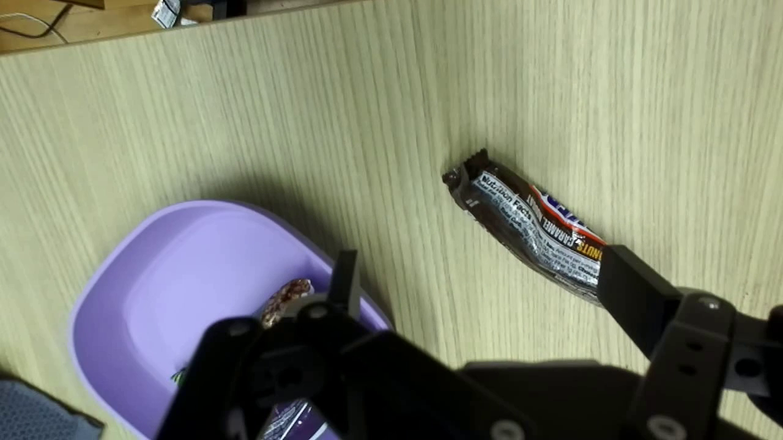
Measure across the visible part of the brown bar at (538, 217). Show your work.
Actual size ≈ 3.8 cm
Edges: (510, 252), (555, 198)
Size in the image = sqrt((555 - 510)^2 + (252 - 198)^2) = 70 px
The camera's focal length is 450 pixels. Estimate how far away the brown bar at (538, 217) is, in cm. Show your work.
Depth = focal length * actual size / size in the image = 450 * 3.8 / 70 = 24.4 cm
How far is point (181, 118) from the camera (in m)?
0.250
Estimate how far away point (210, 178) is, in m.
0.261
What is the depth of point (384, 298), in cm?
27.5
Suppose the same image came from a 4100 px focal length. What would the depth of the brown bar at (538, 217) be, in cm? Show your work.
Depth = focal length * actual size / size in the image = 4100 * 3.8 / 70 = 222.6 cm
